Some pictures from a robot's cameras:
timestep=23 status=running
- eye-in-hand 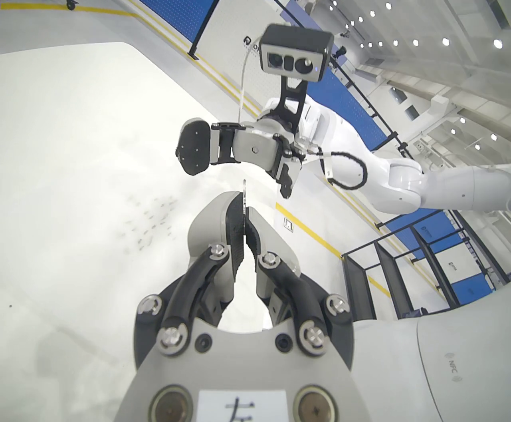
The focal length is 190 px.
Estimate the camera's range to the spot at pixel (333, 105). 8.4 ft
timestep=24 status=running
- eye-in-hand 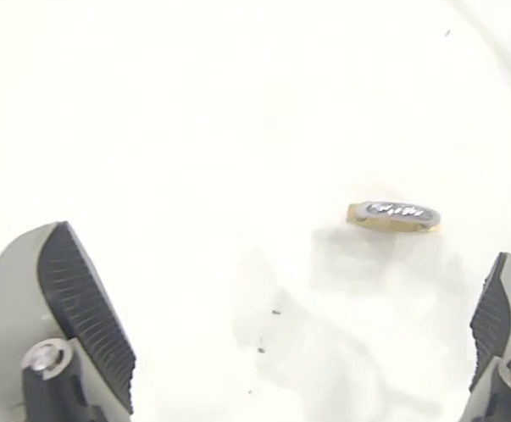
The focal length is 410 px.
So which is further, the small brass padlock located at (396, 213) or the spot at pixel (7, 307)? The small brass padlock located at (396, 213)
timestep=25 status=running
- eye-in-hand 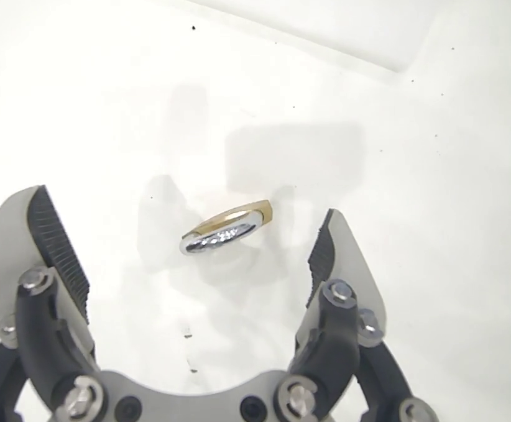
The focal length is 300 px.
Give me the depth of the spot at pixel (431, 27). 0.5 ft
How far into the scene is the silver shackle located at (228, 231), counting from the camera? 0.4 ft
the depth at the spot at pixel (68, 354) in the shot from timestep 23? 0.5 ft
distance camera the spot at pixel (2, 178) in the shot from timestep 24 0.9 ft
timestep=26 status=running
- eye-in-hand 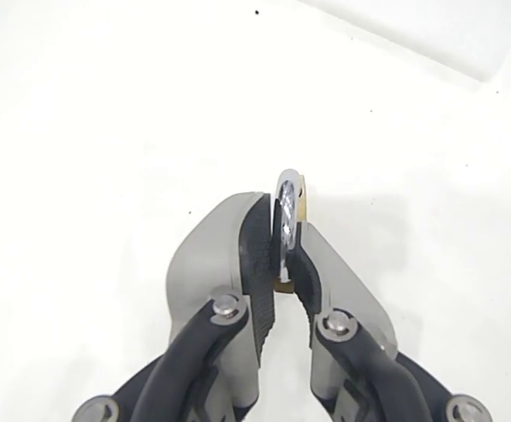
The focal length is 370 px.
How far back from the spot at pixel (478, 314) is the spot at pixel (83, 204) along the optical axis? 0.1 ft
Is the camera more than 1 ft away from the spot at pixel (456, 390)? No
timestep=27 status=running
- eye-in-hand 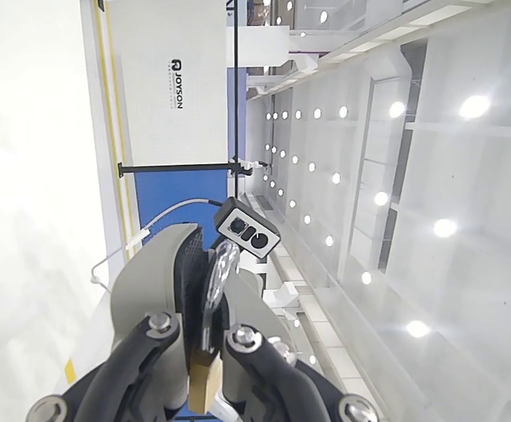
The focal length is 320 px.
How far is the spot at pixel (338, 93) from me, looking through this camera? 24.9 ft
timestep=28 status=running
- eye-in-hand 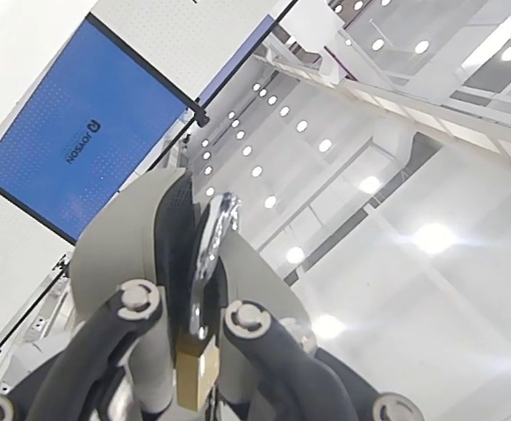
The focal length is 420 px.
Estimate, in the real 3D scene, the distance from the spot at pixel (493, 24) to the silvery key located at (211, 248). 22.0 ft
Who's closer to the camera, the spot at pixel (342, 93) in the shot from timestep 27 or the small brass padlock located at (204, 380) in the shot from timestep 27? The small brass padlock located at (204, 380) in the shot from timestep 27
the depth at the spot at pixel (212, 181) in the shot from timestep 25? 0.6 ft
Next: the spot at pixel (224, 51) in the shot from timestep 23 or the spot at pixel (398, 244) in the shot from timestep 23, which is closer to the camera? The spot at pixel (224, 51) in the shot from timestep 23
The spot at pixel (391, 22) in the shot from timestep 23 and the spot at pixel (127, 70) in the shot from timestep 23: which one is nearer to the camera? The spot at pixel (127, 70) in the shot from timestep 23
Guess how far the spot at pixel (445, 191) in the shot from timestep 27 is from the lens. 17.4 ft
